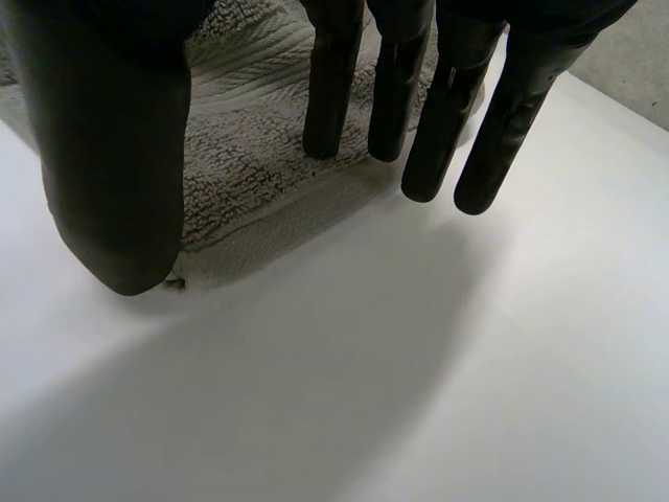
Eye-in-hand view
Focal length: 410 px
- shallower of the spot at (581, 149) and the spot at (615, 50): The spot at (581, 149)
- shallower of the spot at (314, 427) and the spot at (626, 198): The spot at (314, 427)
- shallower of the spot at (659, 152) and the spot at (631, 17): The spot at (659, 152)
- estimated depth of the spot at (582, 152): 12.5 in
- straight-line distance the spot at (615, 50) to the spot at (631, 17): 1.5 in
